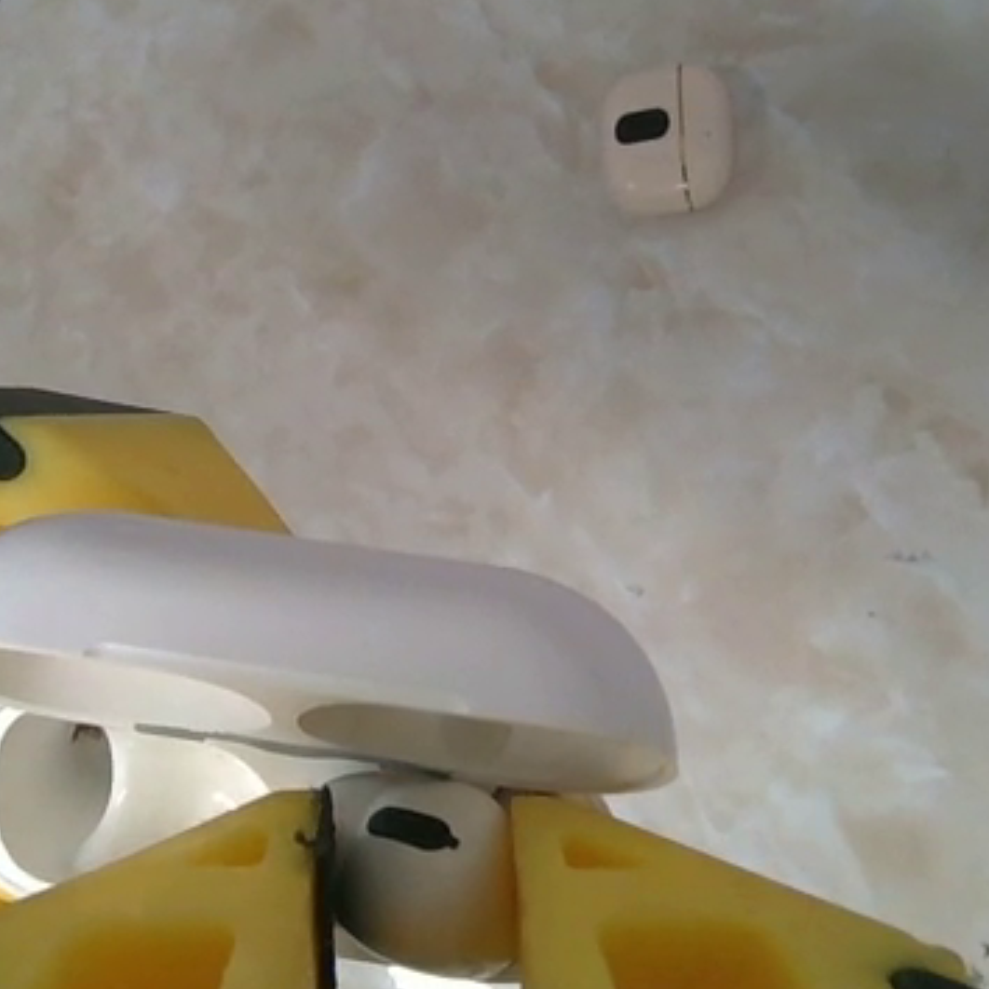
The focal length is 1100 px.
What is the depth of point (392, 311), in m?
0.42
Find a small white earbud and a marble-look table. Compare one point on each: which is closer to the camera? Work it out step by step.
Small white earbud: at (417, 859), depth ~ 8.7 cm
Marble-look table: at (914, 314), depth ~ 35.2 cm
Depths: 8.7 < 35.2
Closer to the camera: small white earbud
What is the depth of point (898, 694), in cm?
32.7
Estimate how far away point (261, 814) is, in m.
0.09
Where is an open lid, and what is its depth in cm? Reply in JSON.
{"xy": [289, 649], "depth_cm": 7.7}
